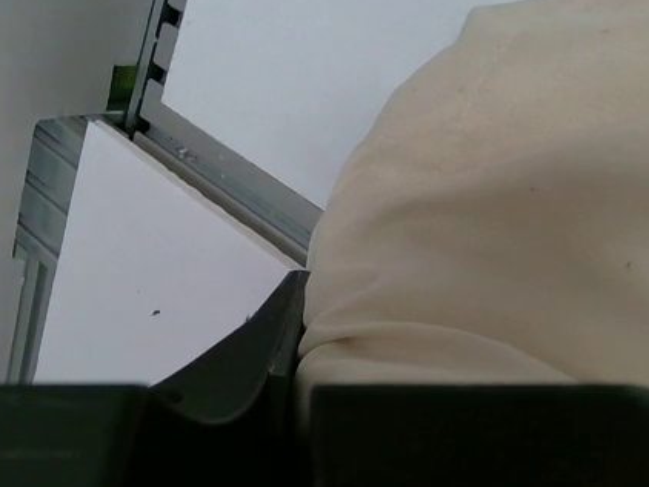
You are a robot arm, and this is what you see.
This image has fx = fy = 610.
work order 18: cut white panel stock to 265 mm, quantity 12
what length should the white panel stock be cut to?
it should be cut to 265 mm.
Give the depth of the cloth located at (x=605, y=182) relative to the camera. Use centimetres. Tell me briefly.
Estimated at 18.1 cm.
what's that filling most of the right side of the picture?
it looks like a bulging piece of beige fabric with a few creases.
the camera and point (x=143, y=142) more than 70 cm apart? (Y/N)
N
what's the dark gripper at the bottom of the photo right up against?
it's right up against a beige, fabric-like thing with soft folds.
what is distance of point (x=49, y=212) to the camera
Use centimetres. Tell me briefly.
34.2 cm, roughly.
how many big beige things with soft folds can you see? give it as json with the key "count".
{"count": 1}
